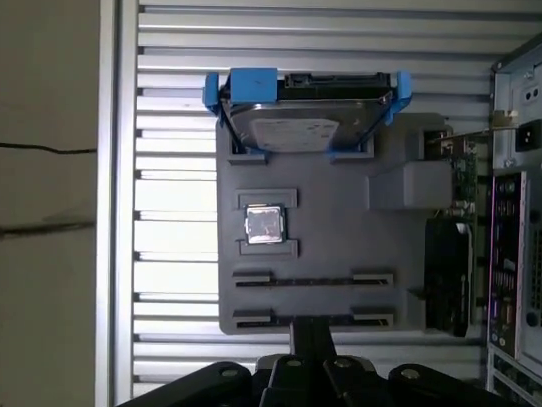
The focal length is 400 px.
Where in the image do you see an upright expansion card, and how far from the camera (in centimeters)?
(448, 269), 30.8 centimeters

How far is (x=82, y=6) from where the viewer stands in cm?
120.6

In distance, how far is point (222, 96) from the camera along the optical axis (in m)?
0.226

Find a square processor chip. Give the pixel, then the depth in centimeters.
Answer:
(263, 224), 36.1 centimeters

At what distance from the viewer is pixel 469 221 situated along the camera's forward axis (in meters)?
0.300

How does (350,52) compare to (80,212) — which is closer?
(350,52)

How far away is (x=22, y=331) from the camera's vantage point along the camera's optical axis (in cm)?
120.5

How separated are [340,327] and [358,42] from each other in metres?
0.272

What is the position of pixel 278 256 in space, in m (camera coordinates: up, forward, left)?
(-0.049, 0.366, -0.007)

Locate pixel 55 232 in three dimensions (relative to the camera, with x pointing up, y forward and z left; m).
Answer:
(-0.047, 0.644, 0.349)

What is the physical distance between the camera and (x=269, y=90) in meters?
0.221

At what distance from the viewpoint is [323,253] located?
1.215 ft

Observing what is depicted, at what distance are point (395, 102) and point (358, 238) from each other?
0.168 meters

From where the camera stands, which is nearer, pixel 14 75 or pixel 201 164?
pixel 201 164

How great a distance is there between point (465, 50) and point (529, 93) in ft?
0.244

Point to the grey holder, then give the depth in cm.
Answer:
[331, 219], 37.1 cm

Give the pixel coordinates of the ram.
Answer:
[311, 279]

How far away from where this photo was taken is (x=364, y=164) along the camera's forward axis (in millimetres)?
370

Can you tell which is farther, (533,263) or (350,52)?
(350,52)

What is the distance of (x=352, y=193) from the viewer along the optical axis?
1.215 ft

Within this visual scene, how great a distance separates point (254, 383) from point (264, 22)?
1.148 ft
